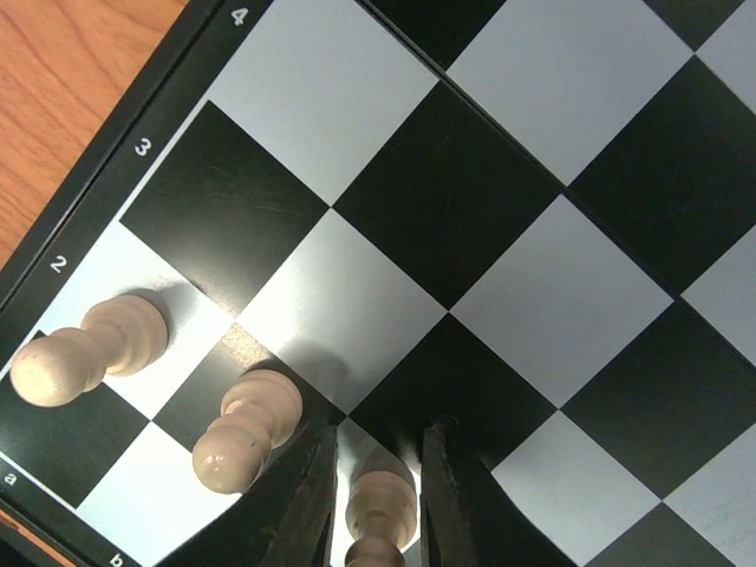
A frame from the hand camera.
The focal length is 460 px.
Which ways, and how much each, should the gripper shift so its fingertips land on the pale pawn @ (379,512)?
left by 0.1 cm; down by 1.0 cm; back by 0.8 cm
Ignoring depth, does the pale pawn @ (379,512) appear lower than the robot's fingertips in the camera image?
yes
